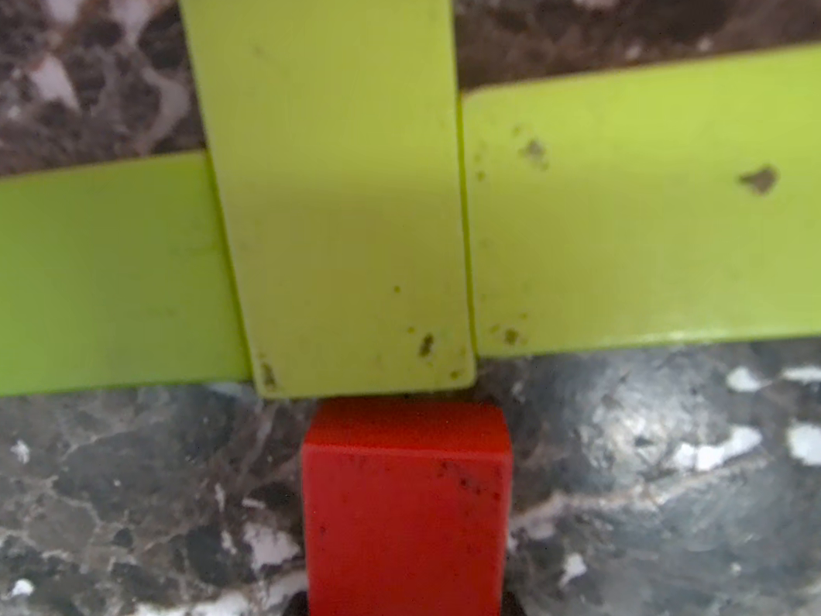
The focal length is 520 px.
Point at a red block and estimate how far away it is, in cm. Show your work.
Location: (408, 467)
Opposite edges: (309, 580), (500, 594)
Apparent size = sqrt((500 - 309)^2 + (594 - 580)^2) = 192 px
Actual size: about 2.8 cm
Depth = focal length * actual size / apparent size = 520 * 2.8 / 192 = 7.6 cm
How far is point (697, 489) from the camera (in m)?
0.09
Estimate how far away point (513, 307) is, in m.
0.06
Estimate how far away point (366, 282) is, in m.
0.06
